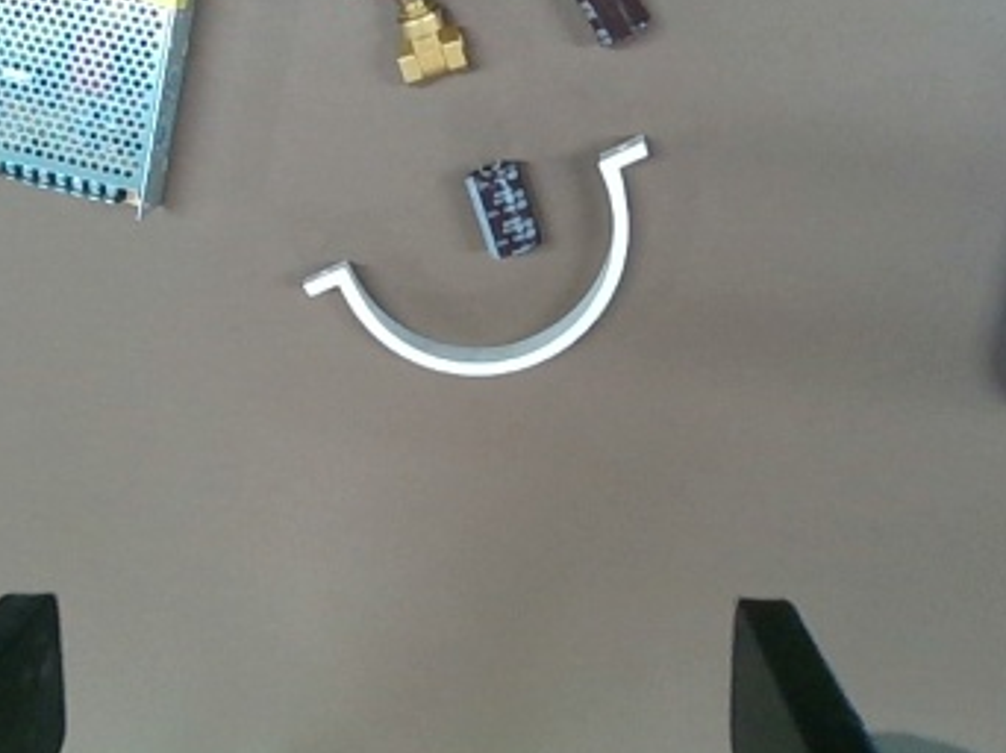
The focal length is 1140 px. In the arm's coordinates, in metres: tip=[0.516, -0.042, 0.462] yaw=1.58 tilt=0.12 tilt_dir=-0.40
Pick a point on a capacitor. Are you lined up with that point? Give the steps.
Capacitor: at (510, 210)
Spot straight below the gripper: (488, 182)
Gap right in the image ≈ 0.011 m
Gap up in the image ≈ -0.014 m
Image right, in the arm's axes = (cos(yaw), sin(yaw)) = (cos(1.58), sin(1.58)) = (-0.009, 1.000)
Image up, in the arm's axes = (-sin(yaw), cos(yaw)) = (-1.000, -0.009)
Move = gap right × image right + gap up × image up = 0.011 × (-0.009, 1.000) + (-0.014) × (-1.000, -0.009) = (0.014, 0.011) m
New position = tip + move = (0.516, -0.042) + (0.014, 0.011) = (0.530, -0.031) m
Distance to move = √(0.014² + 0.011²) = 0.018 m
Lined up (within 0.02 m)? 0.018 < 0.02, so yes
